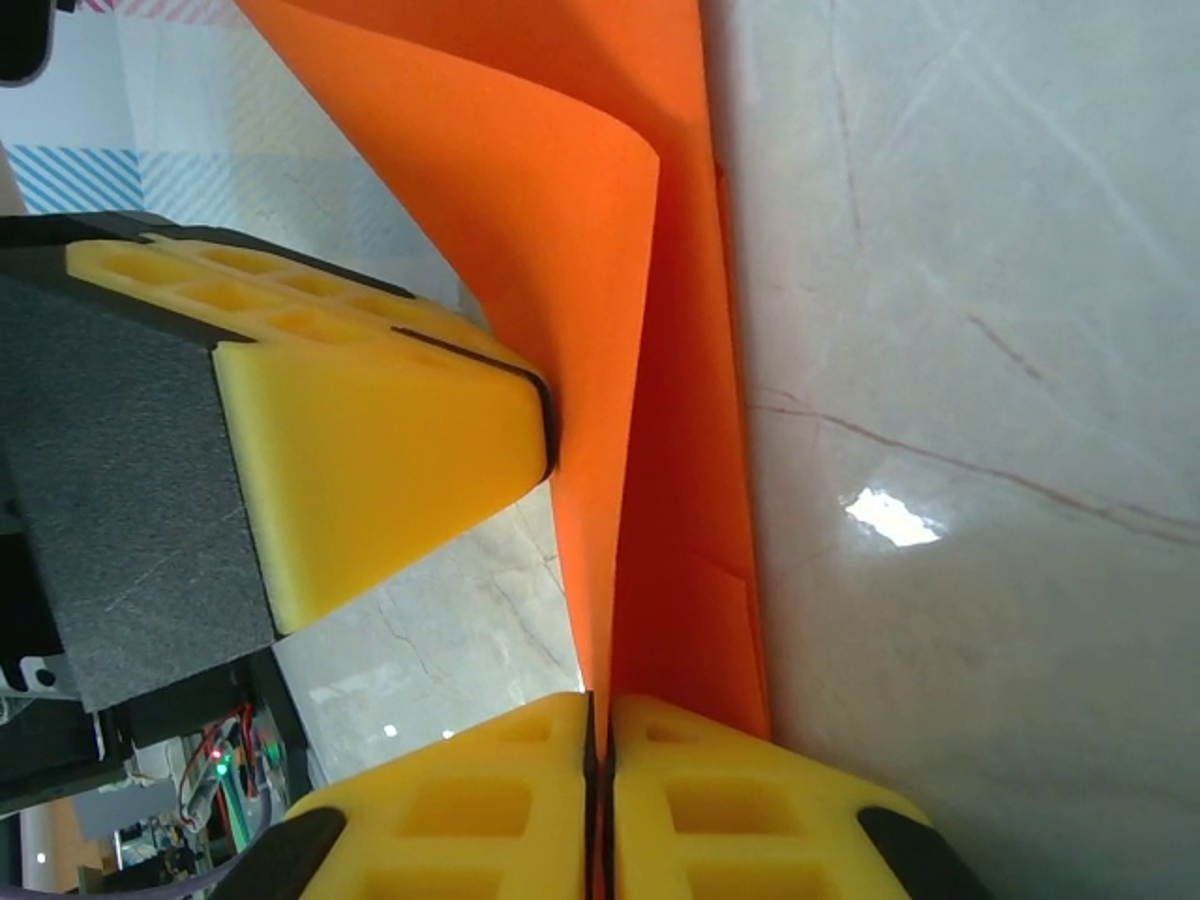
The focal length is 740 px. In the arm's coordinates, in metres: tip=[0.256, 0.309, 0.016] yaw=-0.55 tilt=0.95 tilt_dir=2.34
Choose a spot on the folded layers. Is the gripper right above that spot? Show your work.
Folded layers: at (629, 282)
Where the gripper would land: (656, 705)
Gap right in the image ≈ 0.005 m, after correcting for the viewing angle (in raw pixels, the point is left of the landing spot)
Gap up in the image ≈ 0.056 m
Image right, in the arm's axes = (cos(yaw), sin(yaw)) = (cos(-0.55), sin(-0.55)) = (0.853, -0.523)
Image up, in the arm's axes = (-sin(yaw), cos(yaw)) = (0.523, 0.853)
Move = gap right × image right + gap up × image up = 0.005 × (0.853, -0.523) + 0.056 × (0.523, 0.853) = (0.034, 0.045) m
Target = tip + move = (0.256, 0.309) + (0.034, 0.045) = (0.290, 0.354) m
Distance to move = √(0.034² + 0.045²) = 0.056 m
Lined up (within 0.02 m)? 0.056 ≥ 0.02, so no
